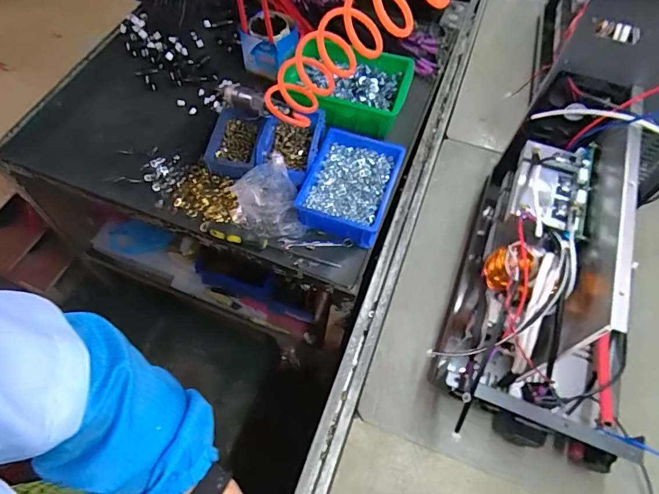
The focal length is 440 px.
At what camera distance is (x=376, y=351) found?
27.07 inches

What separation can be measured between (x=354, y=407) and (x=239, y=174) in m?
0.452

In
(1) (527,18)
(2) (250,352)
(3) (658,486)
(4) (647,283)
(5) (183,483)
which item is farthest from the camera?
(2) (250,352)

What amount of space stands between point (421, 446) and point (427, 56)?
81.0cm

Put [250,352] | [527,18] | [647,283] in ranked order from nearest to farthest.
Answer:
[647,283] < [527,18] < [250,352]

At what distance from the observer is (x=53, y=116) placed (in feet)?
3.009

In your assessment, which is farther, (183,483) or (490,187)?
(490,187)

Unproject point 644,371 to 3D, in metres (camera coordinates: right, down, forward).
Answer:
(0.480, 0.190, 0.693)

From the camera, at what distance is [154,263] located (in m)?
1.142

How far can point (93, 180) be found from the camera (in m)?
0.809

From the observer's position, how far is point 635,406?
0.663 m

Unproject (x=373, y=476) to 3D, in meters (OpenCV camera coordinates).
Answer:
(0.060, 0.316, 0.605)

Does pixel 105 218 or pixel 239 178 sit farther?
pixel 105 218

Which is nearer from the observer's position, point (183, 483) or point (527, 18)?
point (183, 483)

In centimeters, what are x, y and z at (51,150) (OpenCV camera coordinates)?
(-57.3, -19.9, 87.2)

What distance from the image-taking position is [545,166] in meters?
0.679

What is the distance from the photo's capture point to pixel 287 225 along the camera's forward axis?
0.760 metres

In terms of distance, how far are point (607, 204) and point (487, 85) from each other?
489 mm

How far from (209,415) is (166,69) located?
0.818 metres

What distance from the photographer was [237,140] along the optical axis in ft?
2.837

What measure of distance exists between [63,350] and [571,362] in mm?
688

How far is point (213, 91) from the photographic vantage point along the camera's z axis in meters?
0.922

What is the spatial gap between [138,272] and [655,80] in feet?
3.723
